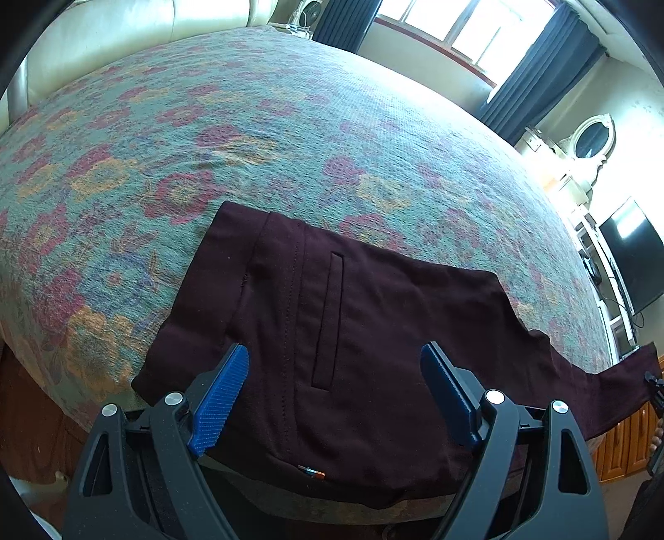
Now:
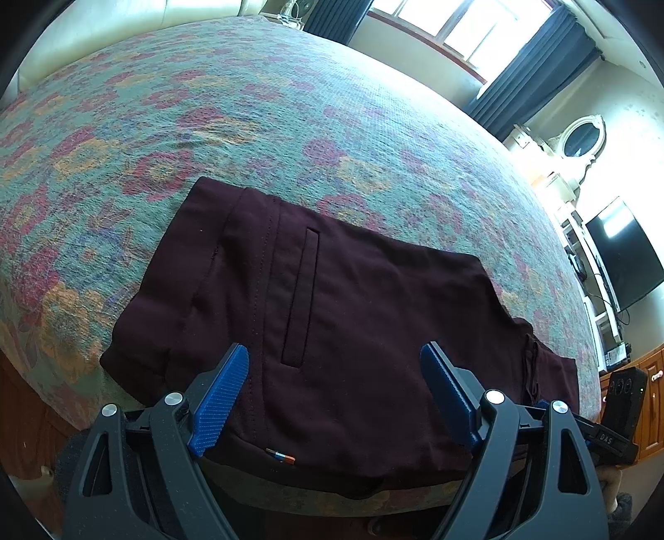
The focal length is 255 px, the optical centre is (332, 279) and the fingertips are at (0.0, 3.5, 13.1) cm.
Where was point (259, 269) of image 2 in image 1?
[289, 296]
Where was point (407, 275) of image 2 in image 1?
[428, 294]
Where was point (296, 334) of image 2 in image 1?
[325, 358]
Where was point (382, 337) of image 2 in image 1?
[405, 358]
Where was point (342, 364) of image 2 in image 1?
[368, 386]
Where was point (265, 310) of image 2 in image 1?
[295, 337]
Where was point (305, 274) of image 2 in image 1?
[332, 300]
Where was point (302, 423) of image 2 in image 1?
[332, 442]
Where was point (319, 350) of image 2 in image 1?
[347, 374]
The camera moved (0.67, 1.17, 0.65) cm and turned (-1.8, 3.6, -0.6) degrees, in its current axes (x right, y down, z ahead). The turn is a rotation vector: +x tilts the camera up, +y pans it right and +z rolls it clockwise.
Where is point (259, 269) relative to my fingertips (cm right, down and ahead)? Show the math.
Match in image 1: (289, 296)
Lens distortion: small
With the camera's turn undone = (289, 296) rotated by (1.8, -3.6, 0.6) degrees = (272, 288)
Shift in y = 288 - 269 = 19 px
Pixels from centre = 288 - 279 = 9 px
Depth = (focal length × move down - pixels from centre × move ahead) / shift = (255 × 1.17 - 9 × 0.65) / 19 = (298.35 - 5.85) / 19 = 292.5 / 19 = 15.4 cm
Right of the camera = (x - centre x) × depth / focal length = (259 - 332) × 15.4 / 255 = -4.4 cm
Down from the camera = (y - centre y) × depth / focal length = (269 - 279) × 15.4 / 255 = -0.6 cm
From the fingertips = (right, down, depth) - fingertips = (-4.4, -0.6, 15.4) - (0.0, 3.5, 13.1) = (-4.4, -4.1, 2.3) cm
Is that point where the fingertips would close? no
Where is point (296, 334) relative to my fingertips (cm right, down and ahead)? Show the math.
Match in image 1: (325, 358)
Lens distortion: too large to triangulate
Depth ≈ 14.0 cm
Right of the camera = (x - centre x) × depth / focal length = (296 - 332) × 14.0 / 255 = -2.0 cm
Down from the camera = (y - centre y) × depth / focal length = (334 - 279) × 14.0 / 255 = 3.0 cm
From the fingertips = (right, down, depth) - fingertips = (-2.0, 3.0, 14.0) - (0.0, 3.5, 13.1) = (-2.0, -0.5, 0.9) cm
Is that point where the fingertips would close? maybe
